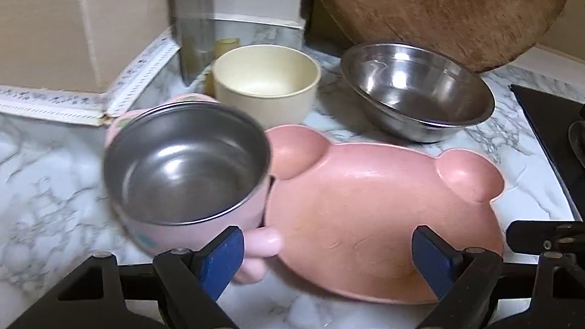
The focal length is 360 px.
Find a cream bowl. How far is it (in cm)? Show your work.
Location: (270, 82)
Edge pixels: (211, 71), (315, 97)
Span in pixels = sqrt((315 - 211)^2 + (97 - 71)^2) = 107 px
Physical span: about 11.6 cm
Distance from the camera = focal length * physical span / span in pixels = 360 * 11.6 / 107 = 39.0 cm
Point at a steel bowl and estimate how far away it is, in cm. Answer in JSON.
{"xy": [185, 161], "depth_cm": 28.6}
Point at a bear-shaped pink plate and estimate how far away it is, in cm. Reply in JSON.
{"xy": [344, 207], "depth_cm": 31.1}
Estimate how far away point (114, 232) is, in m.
0.259
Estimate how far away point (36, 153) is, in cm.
30.2
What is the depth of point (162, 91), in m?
0.381
